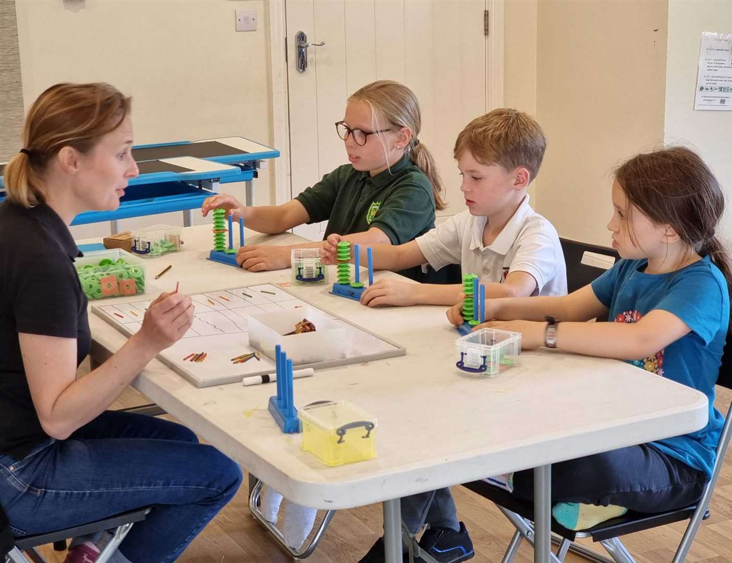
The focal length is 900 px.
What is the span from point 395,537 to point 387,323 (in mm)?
541

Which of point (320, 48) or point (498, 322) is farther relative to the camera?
point (320, 48)

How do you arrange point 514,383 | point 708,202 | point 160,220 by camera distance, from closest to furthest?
point 514,383 → point 708,202 → point 160,220

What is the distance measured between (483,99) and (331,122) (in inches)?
37.7

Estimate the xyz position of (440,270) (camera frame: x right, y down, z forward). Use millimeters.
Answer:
(185, -26, 2225)

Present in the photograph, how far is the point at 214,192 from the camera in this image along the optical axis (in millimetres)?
3156

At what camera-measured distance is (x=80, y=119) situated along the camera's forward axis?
1410mm

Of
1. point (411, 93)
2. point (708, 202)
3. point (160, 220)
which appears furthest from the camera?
point (160, 220)

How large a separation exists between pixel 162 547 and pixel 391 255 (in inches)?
35.6

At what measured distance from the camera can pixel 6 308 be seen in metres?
1.33

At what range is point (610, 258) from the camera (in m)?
1.84

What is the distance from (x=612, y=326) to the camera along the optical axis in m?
1.41

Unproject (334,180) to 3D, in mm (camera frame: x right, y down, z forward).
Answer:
(-89, -290, 2576)

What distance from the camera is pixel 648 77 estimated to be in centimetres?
435

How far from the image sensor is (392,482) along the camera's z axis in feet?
3.23

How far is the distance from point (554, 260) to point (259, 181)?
295 centimetres

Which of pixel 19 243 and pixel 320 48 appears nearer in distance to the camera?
pixel 19 243

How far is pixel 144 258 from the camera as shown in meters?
2.21

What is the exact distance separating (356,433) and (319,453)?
6 cm

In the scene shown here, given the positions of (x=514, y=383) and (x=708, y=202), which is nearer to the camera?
(x=514, y=383)

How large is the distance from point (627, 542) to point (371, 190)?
110 cm

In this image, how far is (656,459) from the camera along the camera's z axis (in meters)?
1.45

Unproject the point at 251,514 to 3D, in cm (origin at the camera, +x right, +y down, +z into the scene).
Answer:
(-30, 61, 234)
